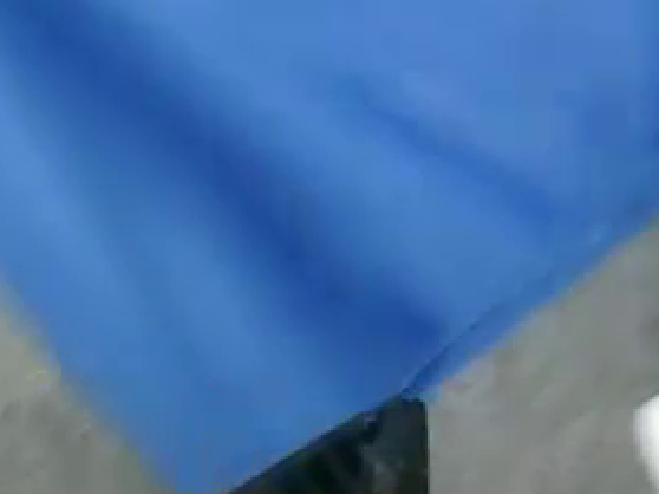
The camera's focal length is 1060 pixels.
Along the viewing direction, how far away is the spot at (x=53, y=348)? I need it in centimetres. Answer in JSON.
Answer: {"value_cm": 22.4}
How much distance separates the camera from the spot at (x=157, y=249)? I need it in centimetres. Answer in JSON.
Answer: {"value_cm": 21.5}
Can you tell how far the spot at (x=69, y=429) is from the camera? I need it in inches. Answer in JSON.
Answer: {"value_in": 9.0}
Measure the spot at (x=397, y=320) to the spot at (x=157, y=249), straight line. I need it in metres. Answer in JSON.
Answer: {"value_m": 0.049}
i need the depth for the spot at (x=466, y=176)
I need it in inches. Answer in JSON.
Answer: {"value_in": 8.0}
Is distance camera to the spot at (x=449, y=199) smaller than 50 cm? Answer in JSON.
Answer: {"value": true}
